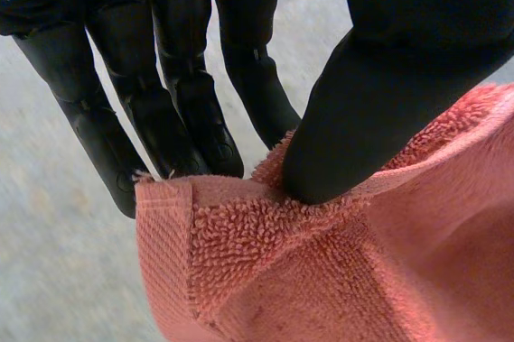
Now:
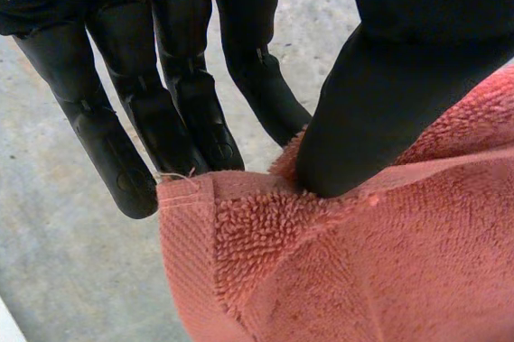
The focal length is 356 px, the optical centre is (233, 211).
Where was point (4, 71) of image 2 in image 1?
out of view
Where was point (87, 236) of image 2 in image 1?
[29, 309]
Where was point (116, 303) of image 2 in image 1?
out of view
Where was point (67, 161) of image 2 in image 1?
[5, 231]
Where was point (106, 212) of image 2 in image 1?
[49, 282]
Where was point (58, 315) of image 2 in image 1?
out of view
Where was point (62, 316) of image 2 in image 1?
out of view
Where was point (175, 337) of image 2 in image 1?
out of view
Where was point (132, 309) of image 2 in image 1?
out of view
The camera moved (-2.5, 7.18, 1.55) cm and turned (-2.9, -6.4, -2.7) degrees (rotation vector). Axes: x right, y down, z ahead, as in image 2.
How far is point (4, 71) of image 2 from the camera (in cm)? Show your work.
In image 1: out of view, so can't triangulate
Depth by eye ≈ 58.5 cm
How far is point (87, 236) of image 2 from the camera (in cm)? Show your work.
In image 1: (29, 309)
Lens distortion: small
Corrected for the turn = (29, 309) rotated by (2.9, 6.4, 2.7) degrees = (77, 277)
Disparity in y = 277 - 236 = 41 px
Pixels from centre = 277 - 211 = 66 px
Depth = (focal length * move down - pixels from centre * move ahead) / disparity = (356 * 7.18 - 66 * 1.55) / 41 = (2556.08 - 102.3) / 41 = 2453.78 / 41 = 59.8 cm
